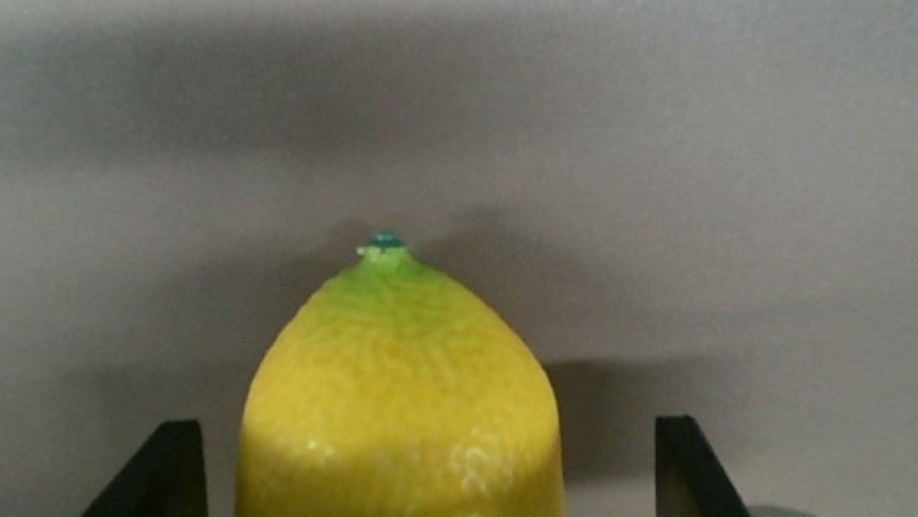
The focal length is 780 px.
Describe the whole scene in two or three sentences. A yellow lemon with a greenish tip sits at the bottom of the view, between two dark gripper fingers. Behind it is a plain greyish surface with soft shadows across it.
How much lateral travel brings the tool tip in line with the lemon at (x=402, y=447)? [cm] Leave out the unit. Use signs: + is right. -0.2
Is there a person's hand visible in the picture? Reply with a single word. No
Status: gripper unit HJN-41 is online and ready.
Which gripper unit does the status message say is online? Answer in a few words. Unit HJN-41
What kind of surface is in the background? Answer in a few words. A plain greyish surface
